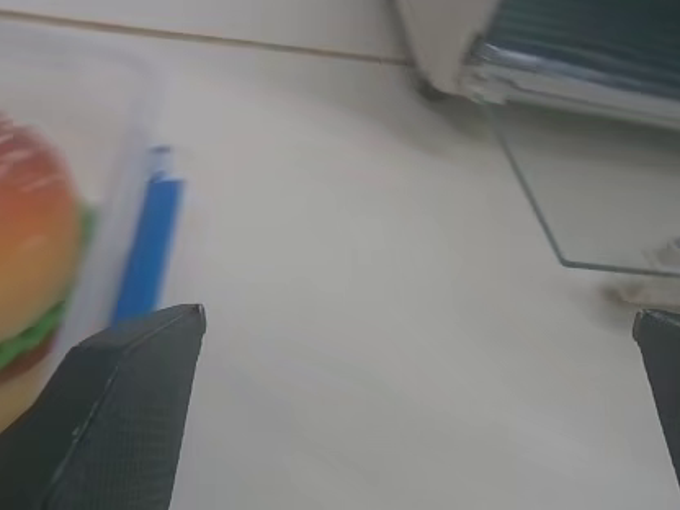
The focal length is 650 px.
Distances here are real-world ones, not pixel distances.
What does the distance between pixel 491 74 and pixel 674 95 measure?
10.3 centimetres

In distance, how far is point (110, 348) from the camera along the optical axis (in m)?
0.076

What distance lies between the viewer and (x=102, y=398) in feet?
0.223

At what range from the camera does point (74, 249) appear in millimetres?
179

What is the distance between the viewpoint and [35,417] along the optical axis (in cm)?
6.7

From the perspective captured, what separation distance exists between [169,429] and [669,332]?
7.2cm

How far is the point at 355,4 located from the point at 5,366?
0.918ft

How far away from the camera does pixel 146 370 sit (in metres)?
0.079

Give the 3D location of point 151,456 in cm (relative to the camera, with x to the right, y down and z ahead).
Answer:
(-2.3, 2.5, 8.0)

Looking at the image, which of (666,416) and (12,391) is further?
(12,391)

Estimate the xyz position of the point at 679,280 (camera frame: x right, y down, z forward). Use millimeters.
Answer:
(146, 11, 269)

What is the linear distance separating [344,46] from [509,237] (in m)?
0.139

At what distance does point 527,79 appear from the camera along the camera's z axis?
0.303 metres

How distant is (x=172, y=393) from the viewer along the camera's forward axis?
88 millimetres

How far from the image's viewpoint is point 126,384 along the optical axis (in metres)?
0.073

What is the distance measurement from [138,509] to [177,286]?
0.138 m

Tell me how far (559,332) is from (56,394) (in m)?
0.208

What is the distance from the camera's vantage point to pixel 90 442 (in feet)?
0.211

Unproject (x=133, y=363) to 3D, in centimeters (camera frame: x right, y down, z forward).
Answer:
(-2.4, 1.3, 7.5)
